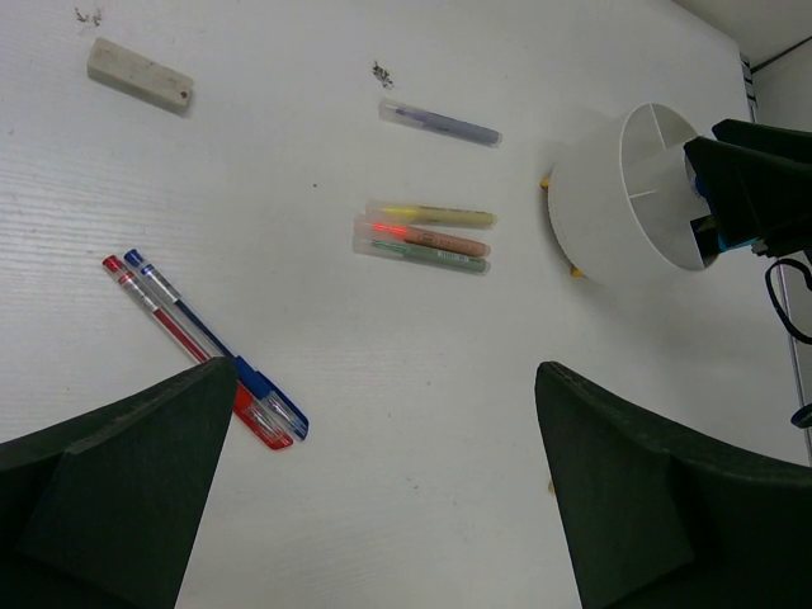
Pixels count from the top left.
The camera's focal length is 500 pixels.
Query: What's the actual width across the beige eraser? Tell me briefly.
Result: Looks like 0.024m.
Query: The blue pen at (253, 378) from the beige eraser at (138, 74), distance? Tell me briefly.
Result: About 0.192m.
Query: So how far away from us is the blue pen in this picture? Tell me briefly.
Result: Approximately 0.295m.
